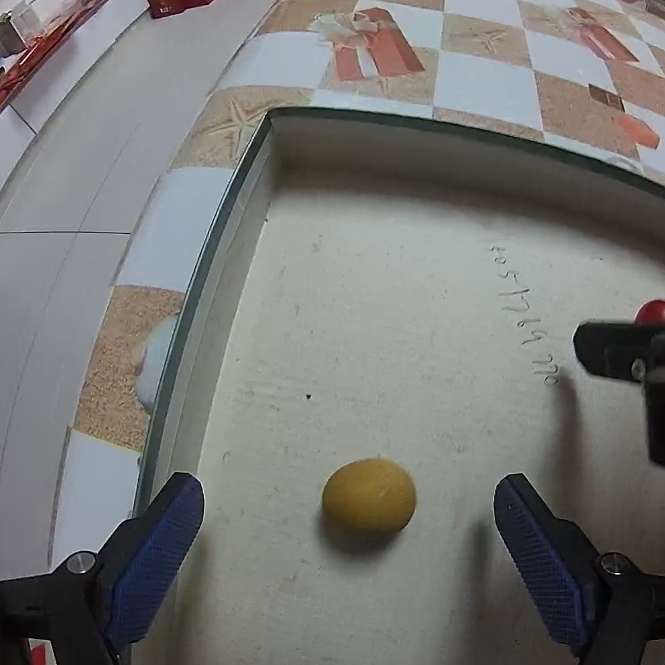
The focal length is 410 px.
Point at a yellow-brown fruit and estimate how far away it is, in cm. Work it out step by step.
Position in the image: (371, 505)
Edge pixels: (322, 494), (417, 497)
Span in pixels = sqrt((417 - 322)**2 + (497 - 494)**2) = 95 px
Actual span ~ 2.8 cm
Distance from the camera = focal length * actual span / span in pixels = 410 * 2.8 / 95 = 12.1 cm
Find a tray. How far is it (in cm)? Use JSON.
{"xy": [478, 129], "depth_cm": 13.6}
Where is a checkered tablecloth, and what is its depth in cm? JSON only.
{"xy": [483, 75], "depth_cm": 19.3}
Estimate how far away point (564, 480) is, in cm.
12.9
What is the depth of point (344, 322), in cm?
14.9
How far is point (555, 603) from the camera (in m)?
0.07
